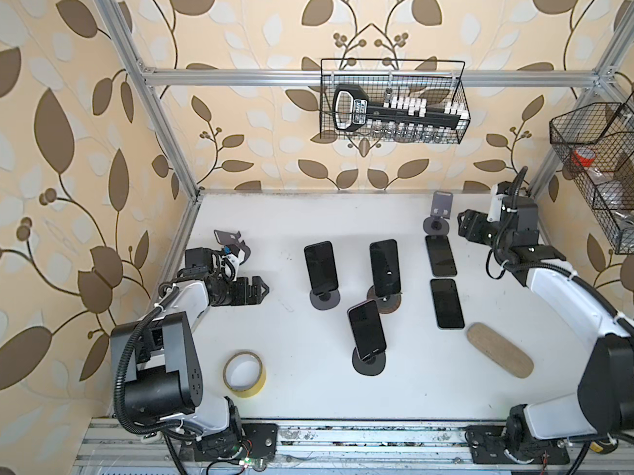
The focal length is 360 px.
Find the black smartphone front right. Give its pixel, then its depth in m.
(441, 257), 1.058 m
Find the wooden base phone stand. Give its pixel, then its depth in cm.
(388, 304), 96.4 cm
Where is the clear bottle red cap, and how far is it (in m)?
(601, 181), 0.708 m
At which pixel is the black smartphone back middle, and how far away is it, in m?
(383, 253), 0.880 m
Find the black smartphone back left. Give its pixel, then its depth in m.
(324, 268), 0.911 m
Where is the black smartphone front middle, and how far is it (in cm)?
(366, 326), 78.9 cm
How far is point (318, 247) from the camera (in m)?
0.866
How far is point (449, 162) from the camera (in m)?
1.167
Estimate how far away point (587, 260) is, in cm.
100.2
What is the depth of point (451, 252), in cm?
106.2
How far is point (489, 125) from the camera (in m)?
1.060
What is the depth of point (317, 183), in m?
1.237
